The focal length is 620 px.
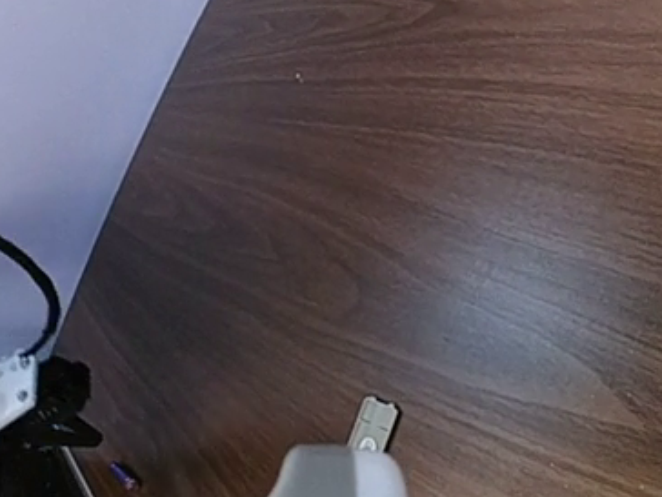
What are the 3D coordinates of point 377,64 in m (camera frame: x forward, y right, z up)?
(0.419, 0.033, 0.128)

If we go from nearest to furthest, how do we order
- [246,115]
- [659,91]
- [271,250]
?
[659,91]
[271,250]
[246,115]

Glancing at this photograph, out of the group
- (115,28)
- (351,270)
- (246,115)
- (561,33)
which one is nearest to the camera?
(561,33)

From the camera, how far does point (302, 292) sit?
0.40 meters

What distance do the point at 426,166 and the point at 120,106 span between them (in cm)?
50.1

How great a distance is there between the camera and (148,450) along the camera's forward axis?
46.1cm

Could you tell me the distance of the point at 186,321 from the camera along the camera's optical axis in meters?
0.48

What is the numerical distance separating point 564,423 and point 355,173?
0.700 ft

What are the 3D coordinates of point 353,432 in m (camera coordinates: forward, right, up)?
(0.322, 0.013, -0.098)

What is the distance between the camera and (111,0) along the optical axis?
683 millimetres

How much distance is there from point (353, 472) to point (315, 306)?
318mm

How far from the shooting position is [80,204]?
71.7 cm

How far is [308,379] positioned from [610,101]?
22.9 cm

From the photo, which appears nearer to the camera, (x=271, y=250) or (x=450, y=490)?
(x=450, y=490)

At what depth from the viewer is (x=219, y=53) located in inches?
24.53

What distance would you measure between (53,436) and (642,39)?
45.6 centimetres

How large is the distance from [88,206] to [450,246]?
54.3 cm

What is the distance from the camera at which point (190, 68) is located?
2.182ft

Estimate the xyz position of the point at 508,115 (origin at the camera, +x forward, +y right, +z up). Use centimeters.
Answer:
(32.1, 9.7, 7.1)

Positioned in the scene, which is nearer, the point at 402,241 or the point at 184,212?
the point at 402,241

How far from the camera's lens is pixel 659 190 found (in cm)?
24.5

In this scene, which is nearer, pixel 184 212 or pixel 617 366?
pixel 617 366

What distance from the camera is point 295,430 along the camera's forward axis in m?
0.36
